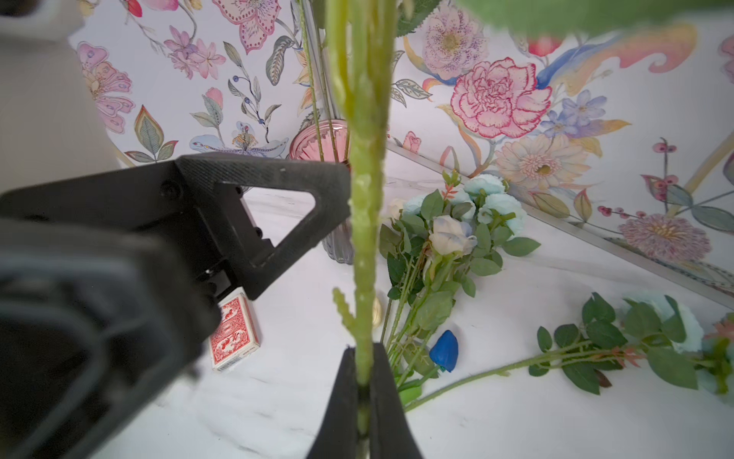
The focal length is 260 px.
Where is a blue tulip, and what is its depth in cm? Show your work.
Location: (444, 352)
Edges: (438, 365), (456, 338)
Size in the image = sqrt((456 - 438)^2 + (365 - 338)^2) = 32 px
Actual size ≈ 4.0 cm
Depth = focal length * actual size / size in the image = 260 * 4.0 / 32 = 32.5 cm
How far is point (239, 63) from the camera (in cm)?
55.6
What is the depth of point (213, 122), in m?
0.574
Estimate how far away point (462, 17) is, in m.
0.395
